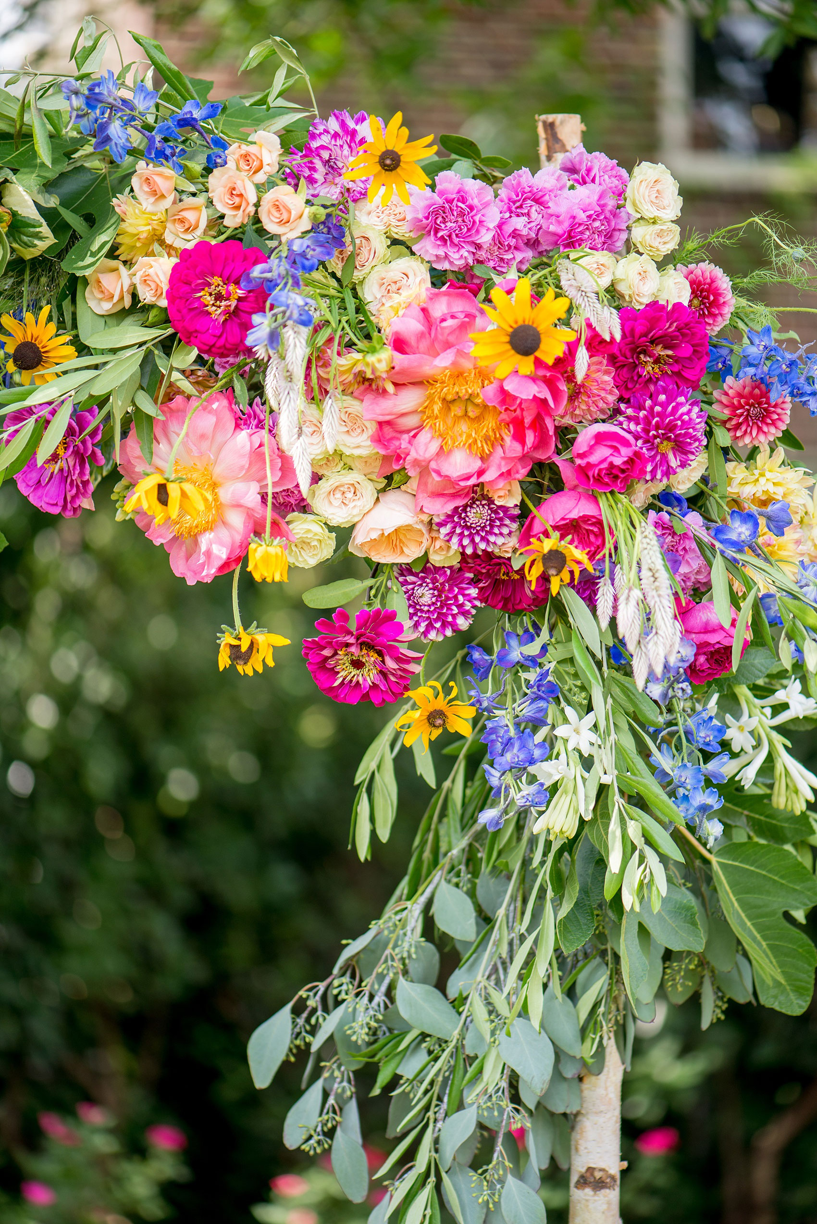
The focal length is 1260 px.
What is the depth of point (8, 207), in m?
0.818
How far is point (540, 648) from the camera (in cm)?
88.0
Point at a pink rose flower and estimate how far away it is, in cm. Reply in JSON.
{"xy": [708, 639], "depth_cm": 85.7}
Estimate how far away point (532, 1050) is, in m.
0.869
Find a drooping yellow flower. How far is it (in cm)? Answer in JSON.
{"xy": [522, 330], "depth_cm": 78.2}
